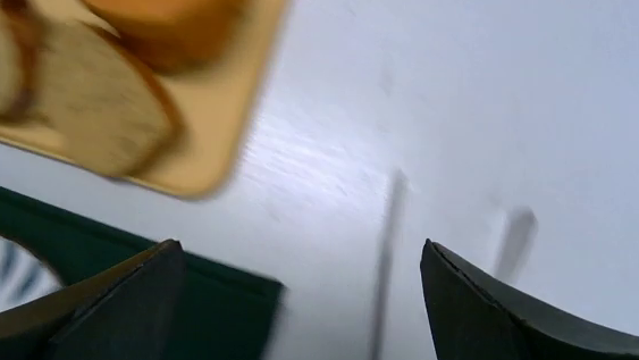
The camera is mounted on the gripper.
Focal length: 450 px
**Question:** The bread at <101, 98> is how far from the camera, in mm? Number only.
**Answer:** 321

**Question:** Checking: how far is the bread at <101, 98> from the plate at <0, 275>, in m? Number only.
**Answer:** 0.157

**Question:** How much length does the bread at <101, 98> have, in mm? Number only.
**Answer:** 121

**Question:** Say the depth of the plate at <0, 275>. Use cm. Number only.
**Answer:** 33.5

